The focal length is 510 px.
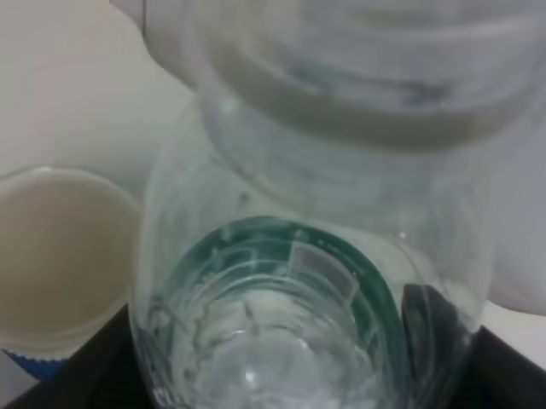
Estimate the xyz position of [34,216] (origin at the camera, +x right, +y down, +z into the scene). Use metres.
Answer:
(-0.101, 0.004, 0.222)

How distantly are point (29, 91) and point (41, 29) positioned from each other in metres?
0.07

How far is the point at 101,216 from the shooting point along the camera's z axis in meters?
0.23

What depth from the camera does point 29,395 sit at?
3.60 inches

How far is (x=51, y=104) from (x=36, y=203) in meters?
0.16

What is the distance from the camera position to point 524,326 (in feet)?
0.32

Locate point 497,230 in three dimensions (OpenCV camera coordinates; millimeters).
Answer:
(149, 15, 341)

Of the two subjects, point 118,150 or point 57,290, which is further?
point 118,150

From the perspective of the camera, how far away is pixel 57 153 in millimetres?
335

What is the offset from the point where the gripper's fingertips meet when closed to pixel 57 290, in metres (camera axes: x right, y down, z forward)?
(-0.092, 0.003, 0.091)

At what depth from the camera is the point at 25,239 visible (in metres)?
0.22

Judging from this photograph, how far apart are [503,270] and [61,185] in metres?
0.29

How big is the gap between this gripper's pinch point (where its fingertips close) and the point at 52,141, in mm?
275

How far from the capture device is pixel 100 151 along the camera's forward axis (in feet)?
1.13

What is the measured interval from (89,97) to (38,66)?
0.04m

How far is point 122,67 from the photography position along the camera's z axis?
397 millimetres

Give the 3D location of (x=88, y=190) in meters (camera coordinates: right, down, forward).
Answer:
(-0.081, -0.008, 0.230)

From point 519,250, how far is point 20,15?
0.41 metres

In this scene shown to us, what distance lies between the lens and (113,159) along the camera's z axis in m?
0.34

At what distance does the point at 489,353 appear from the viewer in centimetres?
11.5

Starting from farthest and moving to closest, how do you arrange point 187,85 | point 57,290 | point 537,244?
1. point 187,85
2. point 537,244
3. point 57,290

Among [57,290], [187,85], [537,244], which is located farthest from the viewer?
[187,85]

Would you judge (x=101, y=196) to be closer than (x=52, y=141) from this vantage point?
Yes

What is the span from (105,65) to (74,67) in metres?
0.02

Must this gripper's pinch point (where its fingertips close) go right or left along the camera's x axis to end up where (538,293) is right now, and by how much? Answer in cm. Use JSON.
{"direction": "right", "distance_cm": 17.8}

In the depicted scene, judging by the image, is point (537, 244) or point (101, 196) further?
point (537, 244)
